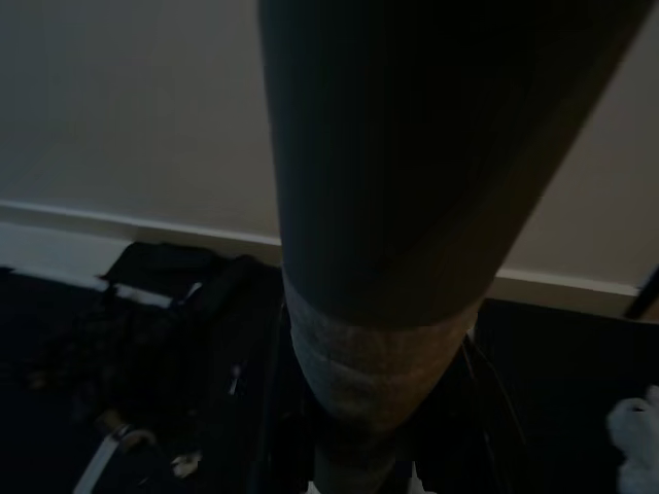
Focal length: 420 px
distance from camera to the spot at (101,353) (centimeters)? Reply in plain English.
From the lens, the spot at (101,353) is about 81.5 centimeters away.
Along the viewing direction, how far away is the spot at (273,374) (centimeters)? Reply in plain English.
The estimated depth of the spot at (273,374) from the camera is 6.4 centimeters.
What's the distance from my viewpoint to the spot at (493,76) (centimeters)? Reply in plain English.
From the viewpoint of this photo, the spot at (493,76) is 4.0 centimeters away.
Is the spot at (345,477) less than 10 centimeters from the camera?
Yes.
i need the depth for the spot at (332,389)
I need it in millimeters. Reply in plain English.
The z-distance from the camera to the spot at (332,389) is 62 millimeters.
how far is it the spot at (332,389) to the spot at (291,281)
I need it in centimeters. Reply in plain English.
The spot at (332,389) and the spot at (291,281) are 1.7 centimeters apart.
